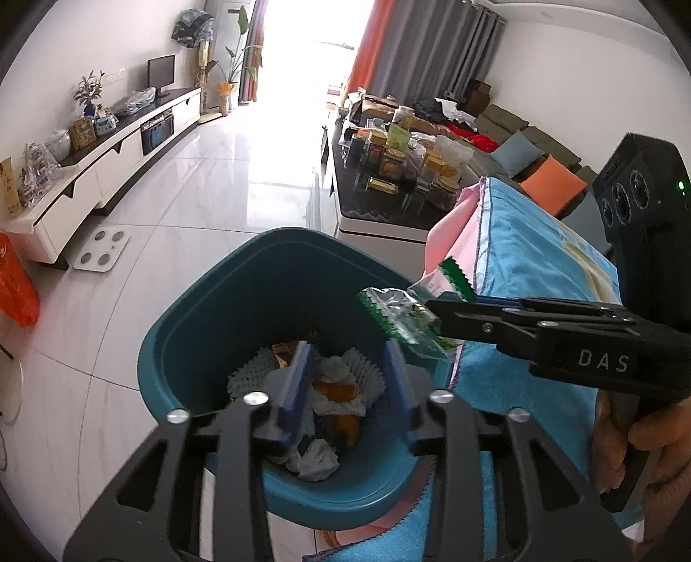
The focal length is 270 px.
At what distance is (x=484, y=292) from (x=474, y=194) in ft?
0.904

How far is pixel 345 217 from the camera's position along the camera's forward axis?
72.4 cm

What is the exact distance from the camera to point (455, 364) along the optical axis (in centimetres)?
13.9

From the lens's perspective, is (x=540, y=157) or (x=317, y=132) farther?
(x=317, y=132)

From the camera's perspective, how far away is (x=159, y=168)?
1.381m

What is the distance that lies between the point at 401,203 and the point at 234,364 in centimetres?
76.8

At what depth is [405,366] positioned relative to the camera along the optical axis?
0.093m

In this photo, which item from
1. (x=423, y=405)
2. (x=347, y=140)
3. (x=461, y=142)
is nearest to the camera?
(x=423, y=405)

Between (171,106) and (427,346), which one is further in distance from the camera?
(171,106)

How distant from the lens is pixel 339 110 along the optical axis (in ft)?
4.691

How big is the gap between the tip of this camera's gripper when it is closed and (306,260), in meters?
0.121

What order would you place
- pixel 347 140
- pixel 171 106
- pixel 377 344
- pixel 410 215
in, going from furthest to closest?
pixel 171 106 > pixel 347 140 > pixel 410 215 > pixel 377 344

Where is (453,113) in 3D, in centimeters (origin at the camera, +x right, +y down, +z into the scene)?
(111.3, -174.5, 224.8)

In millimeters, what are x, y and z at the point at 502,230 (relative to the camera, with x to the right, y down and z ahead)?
(156, -50, 233)

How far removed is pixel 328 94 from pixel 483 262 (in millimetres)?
3813

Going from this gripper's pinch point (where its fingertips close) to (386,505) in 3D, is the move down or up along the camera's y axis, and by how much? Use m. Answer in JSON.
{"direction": "down", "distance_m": 0.082}

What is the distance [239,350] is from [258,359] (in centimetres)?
3.3

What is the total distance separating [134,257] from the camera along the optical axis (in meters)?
0.889

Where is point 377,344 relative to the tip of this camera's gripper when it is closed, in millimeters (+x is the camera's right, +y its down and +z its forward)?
(30, 30, 129)

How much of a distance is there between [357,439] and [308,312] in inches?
5.76

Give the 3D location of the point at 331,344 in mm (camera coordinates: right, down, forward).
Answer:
(-18, 71, 287)

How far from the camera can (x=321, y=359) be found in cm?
29.0

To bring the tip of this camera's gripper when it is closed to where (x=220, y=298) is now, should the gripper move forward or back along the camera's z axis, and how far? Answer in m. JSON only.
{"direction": "forward", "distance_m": 0.056}

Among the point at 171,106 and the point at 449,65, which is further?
the point at 449,65

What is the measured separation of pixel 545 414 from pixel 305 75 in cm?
391.6

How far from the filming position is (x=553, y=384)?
117 millimetres

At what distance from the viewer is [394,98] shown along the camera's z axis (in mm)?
2752
